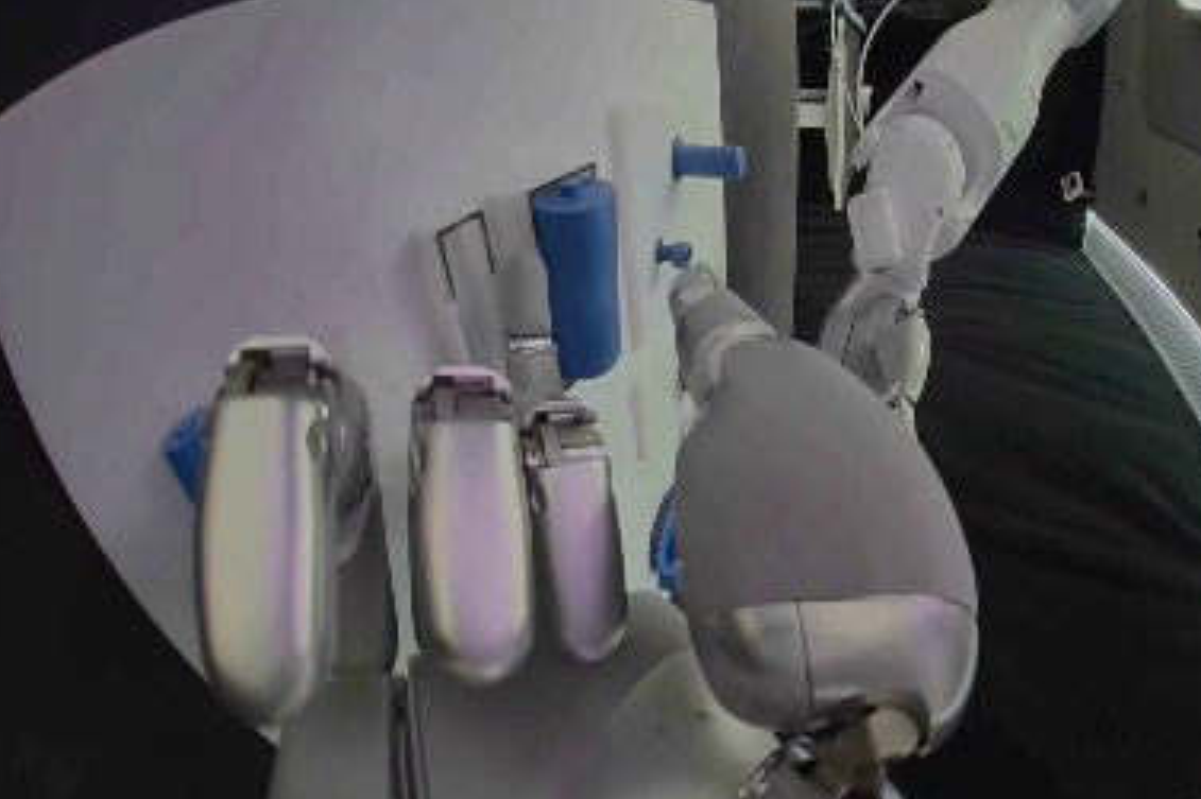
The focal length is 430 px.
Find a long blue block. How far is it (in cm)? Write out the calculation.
Pixel: (584, 262)
Edges: (549, 282), (618, 270)
Size in the image = √((618 − 549)² + (282 − 270)²) = 70 px
Real size ≈ 2.6 cm
Distance from the camera = focal length × real size ÷ size in the image = 430 × 2.6 ÷ 70 = 16.0 cm
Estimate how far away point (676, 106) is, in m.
0.253
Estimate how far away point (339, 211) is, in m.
0.103
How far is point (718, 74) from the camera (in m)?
0.315
